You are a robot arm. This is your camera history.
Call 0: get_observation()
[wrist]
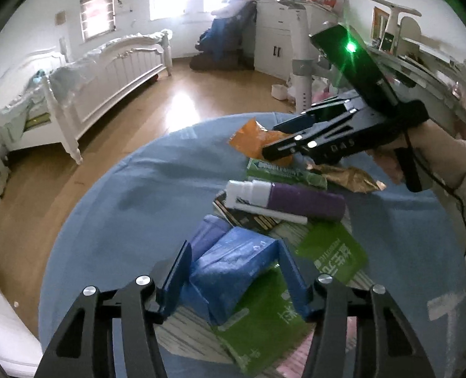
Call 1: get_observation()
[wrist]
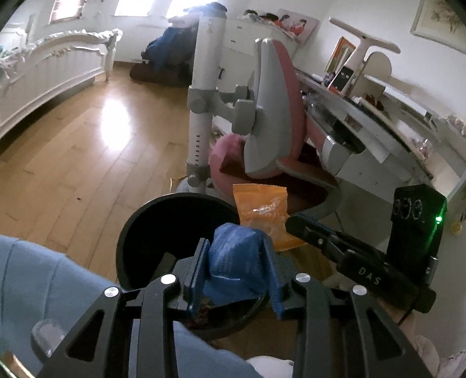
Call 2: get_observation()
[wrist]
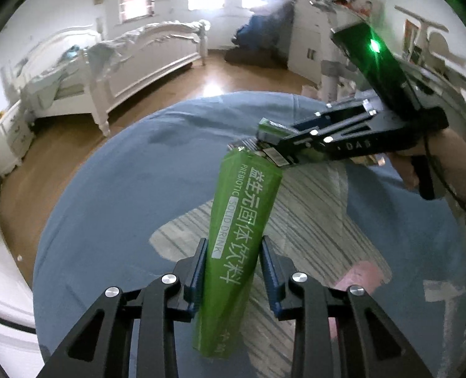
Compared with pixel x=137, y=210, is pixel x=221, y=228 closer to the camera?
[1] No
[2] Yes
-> 2
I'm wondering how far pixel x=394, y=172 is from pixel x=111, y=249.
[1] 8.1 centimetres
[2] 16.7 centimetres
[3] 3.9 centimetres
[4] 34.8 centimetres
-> 4
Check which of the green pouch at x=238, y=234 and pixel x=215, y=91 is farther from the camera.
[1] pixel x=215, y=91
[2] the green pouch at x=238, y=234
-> 1
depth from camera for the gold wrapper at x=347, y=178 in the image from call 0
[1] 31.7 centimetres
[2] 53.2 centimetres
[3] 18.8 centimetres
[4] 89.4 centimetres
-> 3
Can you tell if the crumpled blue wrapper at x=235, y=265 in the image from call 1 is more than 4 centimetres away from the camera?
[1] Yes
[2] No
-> 1
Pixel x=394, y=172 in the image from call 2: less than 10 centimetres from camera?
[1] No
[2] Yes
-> 1
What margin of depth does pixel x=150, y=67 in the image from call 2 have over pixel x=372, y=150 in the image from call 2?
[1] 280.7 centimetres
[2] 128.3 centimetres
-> 2
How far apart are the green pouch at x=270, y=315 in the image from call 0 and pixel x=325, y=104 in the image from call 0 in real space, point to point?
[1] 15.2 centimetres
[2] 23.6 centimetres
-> 2
